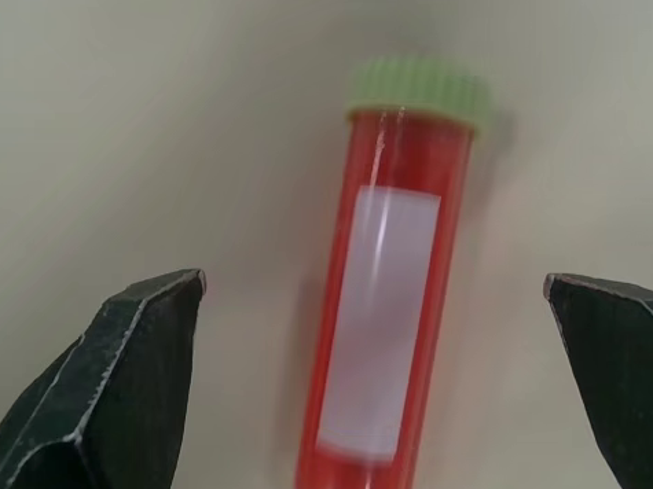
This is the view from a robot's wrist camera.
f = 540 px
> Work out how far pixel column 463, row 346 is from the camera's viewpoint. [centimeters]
It's roughly 14.3 centimeters from the lens.
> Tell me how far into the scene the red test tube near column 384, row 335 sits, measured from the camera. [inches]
Close to 4.9 inches.
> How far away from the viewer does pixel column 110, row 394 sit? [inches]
The depth is 2.5 inches.
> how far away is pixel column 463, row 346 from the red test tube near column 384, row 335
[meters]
Best guess: 0.030 meters.
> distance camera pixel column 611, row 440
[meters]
It's about 0.082 meters away.
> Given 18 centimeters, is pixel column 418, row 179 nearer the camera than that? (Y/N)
Y
